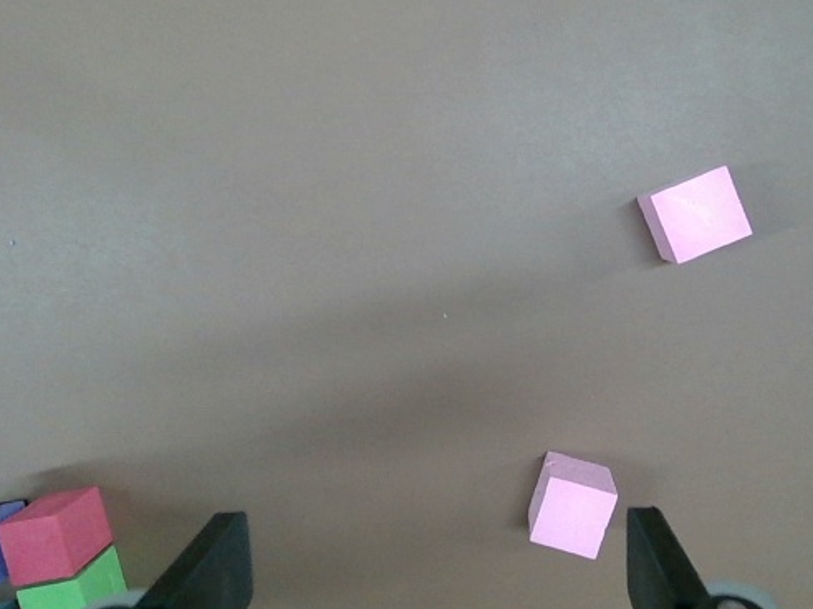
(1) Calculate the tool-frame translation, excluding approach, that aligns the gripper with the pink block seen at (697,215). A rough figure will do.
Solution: 18 cm right, then 7 cm up.
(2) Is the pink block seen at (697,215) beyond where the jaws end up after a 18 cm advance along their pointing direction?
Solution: Yes.
